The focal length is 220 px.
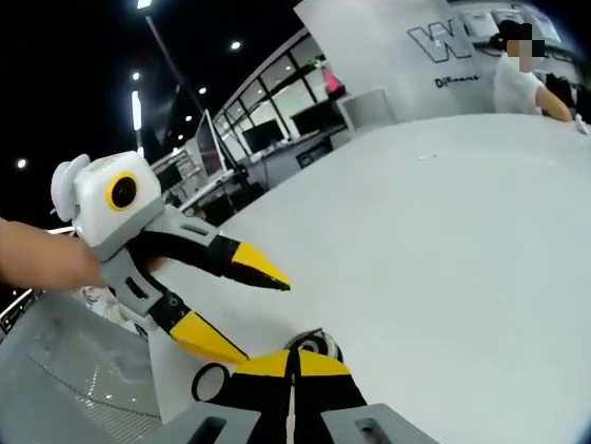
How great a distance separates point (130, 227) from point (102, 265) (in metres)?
0.04

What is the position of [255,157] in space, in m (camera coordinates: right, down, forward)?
(-0.467, -0.763, 2.532)

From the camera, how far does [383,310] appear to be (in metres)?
0.15

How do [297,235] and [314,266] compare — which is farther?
[297,235]

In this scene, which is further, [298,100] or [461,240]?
[298,100]

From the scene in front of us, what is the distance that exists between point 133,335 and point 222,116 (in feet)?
16.68

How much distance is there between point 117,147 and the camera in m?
2.85

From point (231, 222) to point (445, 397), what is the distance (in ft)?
1.94

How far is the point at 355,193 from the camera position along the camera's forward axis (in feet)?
1.28

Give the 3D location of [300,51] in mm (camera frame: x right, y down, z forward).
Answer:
(99, -2682, 2739)

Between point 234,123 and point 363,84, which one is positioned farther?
point 234,123

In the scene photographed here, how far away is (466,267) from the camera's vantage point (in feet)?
0.48

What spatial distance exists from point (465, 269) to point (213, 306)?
286 millimetres

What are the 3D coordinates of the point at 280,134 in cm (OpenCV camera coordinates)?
(-17.9, -109.7, 264.1)

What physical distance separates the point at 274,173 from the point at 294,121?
1.58 metres

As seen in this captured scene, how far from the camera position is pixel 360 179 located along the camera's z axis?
44.2cm

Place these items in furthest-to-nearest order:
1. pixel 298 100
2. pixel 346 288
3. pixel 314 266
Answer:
pixel 298 100 → pixel 314 266 → pixel 346 288

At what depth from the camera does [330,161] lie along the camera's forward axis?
0.72 metres

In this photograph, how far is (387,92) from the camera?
4.622 ft

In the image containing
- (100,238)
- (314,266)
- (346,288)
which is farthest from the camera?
(314,266)

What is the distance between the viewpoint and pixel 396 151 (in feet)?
1.74

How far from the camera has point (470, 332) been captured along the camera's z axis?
0.10m

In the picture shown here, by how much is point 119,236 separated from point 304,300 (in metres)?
0.17
